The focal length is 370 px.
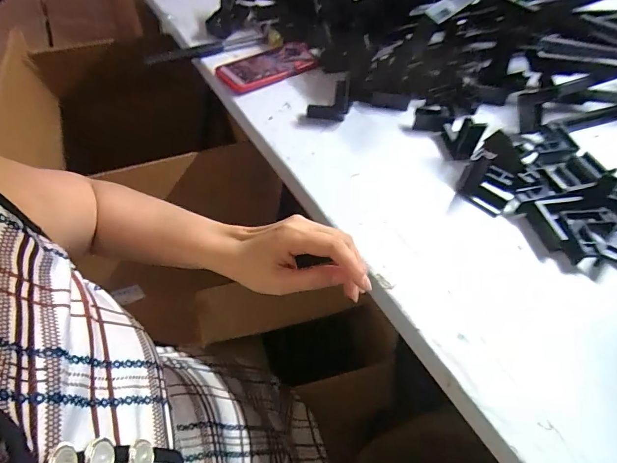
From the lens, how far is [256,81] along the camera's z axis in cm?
58.3

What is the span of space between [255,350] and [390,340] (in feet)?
0.884

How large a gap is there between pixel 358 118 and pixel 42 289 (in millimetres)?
451

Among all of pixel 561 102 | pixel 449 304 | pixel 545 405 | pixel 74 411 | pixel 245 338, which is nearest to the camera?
pixel 74 411

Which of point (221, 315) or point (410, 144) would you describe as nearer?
point (410, 144)

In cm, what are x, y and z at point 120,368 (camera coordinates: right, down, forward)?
(-14.0, 10.2, 27.8)

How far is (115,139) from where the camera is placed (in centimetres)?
108.3

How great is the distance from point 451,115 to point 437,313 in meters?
0.309

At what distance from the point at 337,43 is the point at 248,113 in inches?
7.55

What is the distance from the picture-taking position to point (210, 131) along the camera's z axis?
1.064 meters

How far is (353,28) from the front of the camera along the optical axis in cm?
58.1

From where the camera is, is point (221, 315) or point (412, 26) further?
point (221, 315)

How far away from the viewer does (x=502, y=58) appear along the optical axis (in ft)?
1.987

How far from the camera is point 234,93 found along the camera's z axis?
1.889ft

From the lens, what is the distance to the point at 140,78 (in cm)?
100.3

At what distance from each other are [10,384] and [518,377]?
1.190ft

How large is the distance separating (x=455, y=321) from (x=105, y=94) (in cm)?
107.9

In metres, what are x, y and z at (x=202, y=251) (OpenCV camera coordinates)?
(-0.101, 0.019, 0.355)

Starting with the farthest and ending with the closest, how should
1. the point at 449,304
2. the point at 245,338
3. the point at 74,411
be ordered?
1. the point at 245,338
2. the point at 449,304
3. the point at 74,411

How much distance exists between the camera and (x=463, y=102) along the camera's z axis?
1.808 ft

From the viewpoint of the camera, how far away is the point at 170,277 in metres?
0.808

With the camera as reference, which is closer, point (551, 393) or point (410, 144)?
point (551, 393)

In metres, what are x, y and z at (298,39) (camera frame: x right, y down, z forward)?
(-0.018, -0.352, 0.684)
